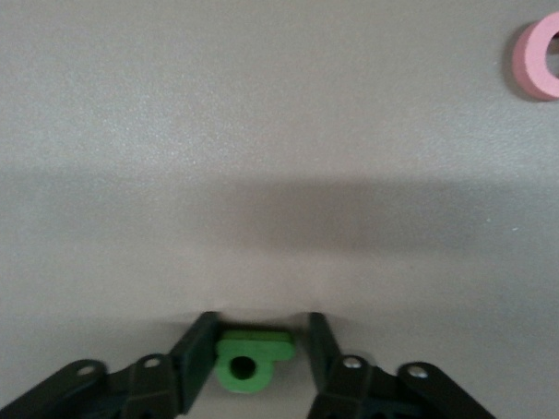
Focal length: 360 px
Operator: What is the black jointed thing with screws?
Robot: A gripper
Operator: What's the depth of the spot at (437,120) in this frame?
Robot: Approx. 14.5 cm
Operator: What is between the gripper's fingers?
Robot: A green piece with a round hole is between the gripper's fingers.
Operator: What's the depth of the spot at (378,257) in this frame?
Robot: Approx. 15.1 cm
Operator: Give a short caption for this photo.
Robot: Robot gripper holding a green piece
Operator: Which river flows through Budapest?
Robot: The Danube
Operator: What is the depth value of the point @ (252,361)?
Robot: Approx. 15.3 cm
